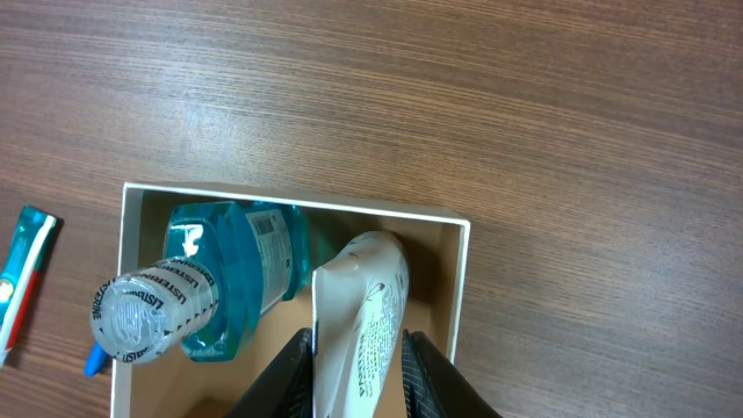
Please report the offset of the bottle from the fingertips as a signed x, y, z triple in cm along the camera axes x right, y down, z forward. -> (-5.8, -1.0, 7.3)
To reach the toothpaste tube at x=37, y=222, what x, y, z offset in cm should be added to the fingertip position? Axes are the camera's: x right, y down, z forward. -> (-27.2, -2.3, 21.3)
